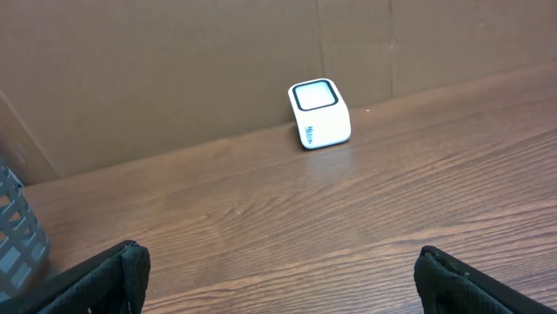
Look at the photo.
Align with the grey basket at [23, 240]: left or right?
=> left
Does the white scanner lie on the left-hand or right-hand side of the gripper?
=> right
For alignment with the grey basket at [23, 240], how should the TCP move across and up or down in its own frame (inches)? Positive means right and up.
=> -10.9, -5.6
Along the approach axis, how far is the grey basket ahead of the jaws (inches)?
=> 6.4
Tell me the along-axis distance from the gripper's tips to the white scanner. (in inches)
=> 15.9
